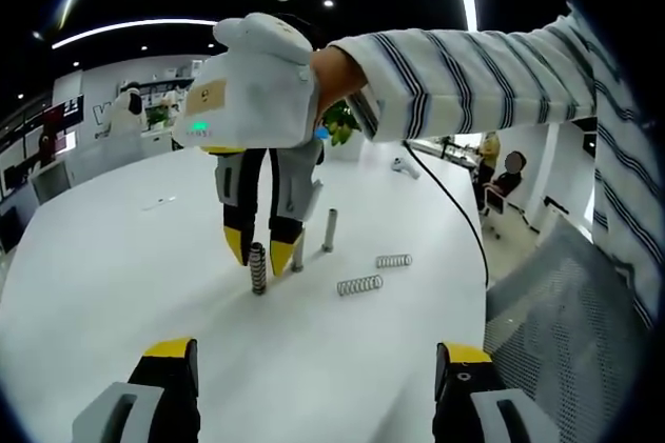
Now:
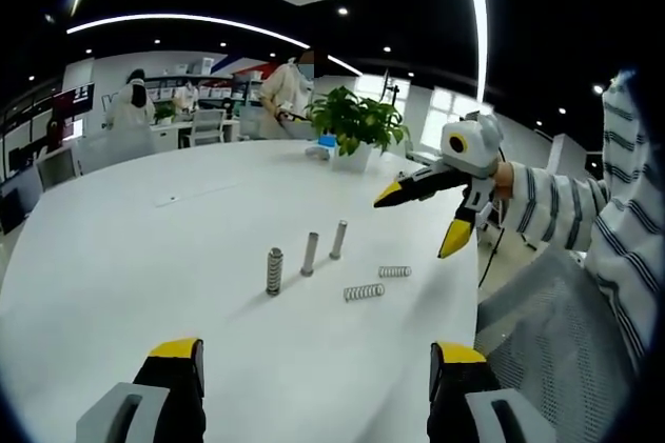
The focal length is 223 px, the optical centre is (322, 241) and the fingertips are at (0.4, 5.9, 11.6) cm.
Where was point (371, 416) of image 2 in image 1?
[383, 415]
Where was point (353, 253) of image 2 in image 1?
[347, 243]
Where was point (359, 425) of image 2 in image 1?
[372, 425]
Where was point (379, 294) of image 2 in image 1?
[376, 287]
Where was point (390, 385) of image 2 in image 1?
[400, 384]
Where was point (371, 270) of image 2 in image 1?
[367, 261]
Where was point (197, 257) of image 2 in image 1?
[183, 258]
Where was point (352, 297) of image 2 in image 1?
[347, 291]
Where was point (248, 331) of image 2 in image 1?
[235, 334]
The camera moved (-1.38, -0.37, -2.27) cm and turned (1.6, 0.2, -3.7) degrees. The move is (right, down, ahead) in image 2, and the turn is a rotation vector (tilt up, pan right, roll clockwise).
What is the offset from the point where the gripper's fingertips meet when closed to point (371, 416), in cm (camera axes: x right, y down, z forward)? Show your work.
Same point in image 1: (383, 415)
Lens distortion: too large to triangulate
Depth by eye ≈ 14.1 cm
Right of the camera ≈ 4.1 cm
Down from the camera ≈ 14.7 cm
From the fingertips = (right, down, depth) - fingertips = (4.1, 14.7, 14.1) - (0.4, 5.9, 11.6) = (3.7, 8.8, 2.5) cm
Between the fingers? no
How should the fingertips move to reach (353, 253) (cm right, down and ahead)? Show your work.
Same point in image 1: (347, 243)
Lens distortion: small
Corrected for the turn = (347, 243) rotated by (-1.6, -0.2, 3.7) degrees = (346, 251)
Shift in x = 346 - 353 = -7 px, too small to triangulate
Depth by eye ≈ 34.9 cm
Right of the camera = (x - centre x) * depth / focal length = (353 - 322) * 34.9 / 223 = 4.9 cm
Down from the camera = (y - centre y) * depth / focal length = (253 - 241) * 34.9 / 223 = 1.9 cm
From the fingertips = (right, down, depth) - fingertips = (4.9, 1.9, 34.9) - (0.4, 5.9, 11.6) = (4.5, -4.0, 23.3) cm
Between the fingers? no
